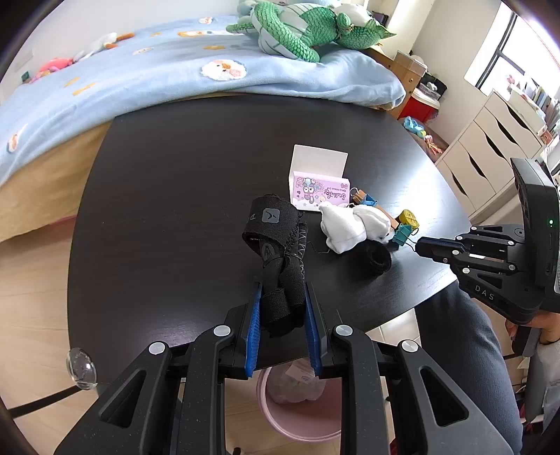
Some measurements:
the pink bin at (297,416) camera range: 33.4 cm
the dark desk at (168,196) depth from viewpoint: 19.6 cm
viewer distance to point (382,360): 6.5 cm
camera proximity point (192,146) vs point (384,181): point (192,146)
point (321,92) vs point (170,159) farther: point (321,92)
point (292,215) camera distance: 12.9 cm
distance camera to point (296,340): 15.8 cm
